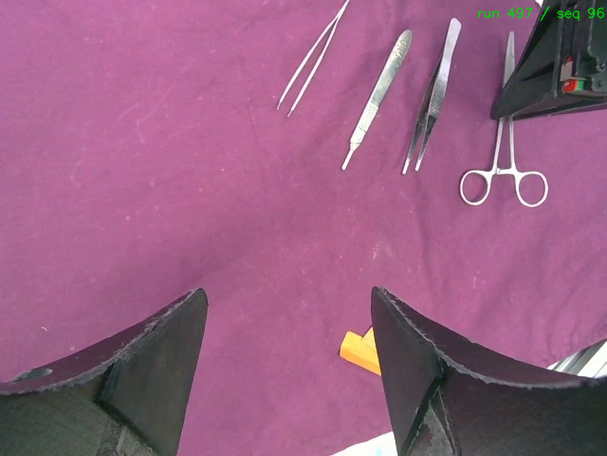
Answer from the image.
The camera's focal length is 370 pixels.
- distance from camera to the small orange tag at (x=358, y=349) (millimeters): 283
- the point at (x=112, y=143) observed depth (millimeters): 229
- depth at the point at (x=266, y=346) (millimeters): 263
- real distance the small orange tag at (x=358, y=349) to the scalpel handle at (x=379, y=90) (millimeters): 196
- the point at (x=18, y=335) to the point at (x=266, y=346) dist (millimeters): 152
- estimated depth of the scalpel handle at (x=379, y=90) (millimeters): 278
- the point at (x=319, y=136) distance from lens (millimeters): 266
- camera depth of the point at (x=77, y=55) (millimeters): 221
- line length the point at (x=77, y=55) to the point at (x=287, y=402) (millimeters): 267
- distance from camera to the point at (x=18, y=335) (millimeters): 219
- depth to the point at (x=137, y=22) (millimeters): 229
